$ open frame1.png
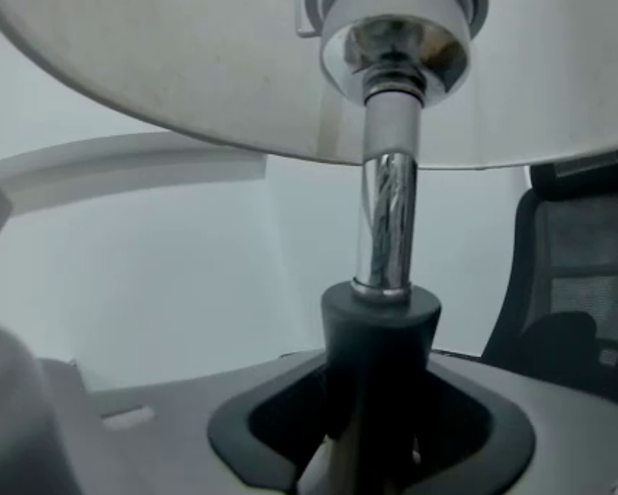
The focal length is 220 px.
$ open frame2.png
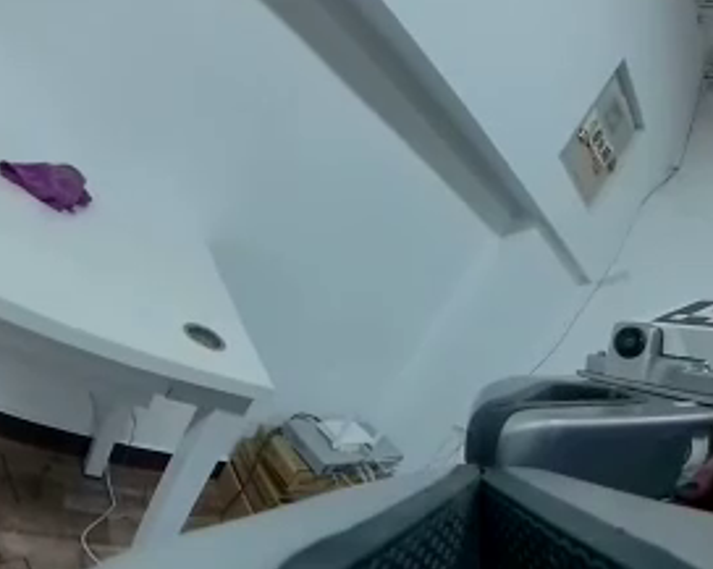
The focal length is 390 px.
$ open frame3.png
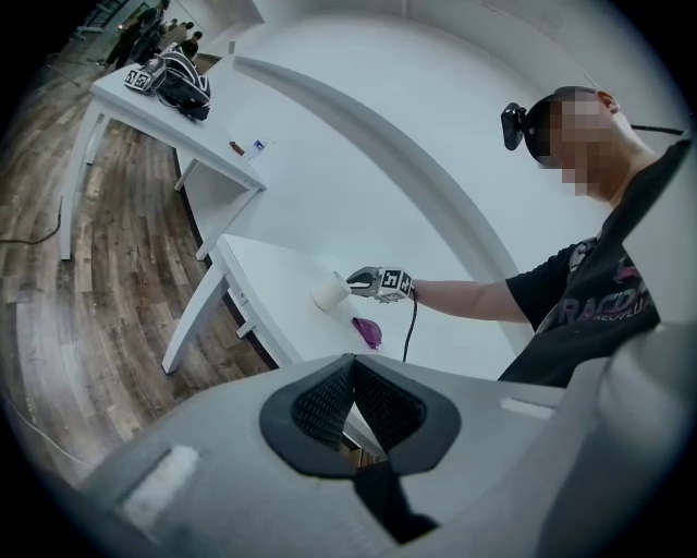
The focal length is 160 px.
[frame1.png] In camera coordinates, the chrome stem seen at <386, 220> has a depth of seven centimetres.
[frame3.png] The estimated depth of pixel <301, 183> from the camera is eighty-five centimetres.
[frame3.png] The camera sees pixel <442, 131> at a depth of fifty-nine centimetres.
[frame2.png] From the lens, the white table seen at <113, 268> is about fifty-nine centimetres away.
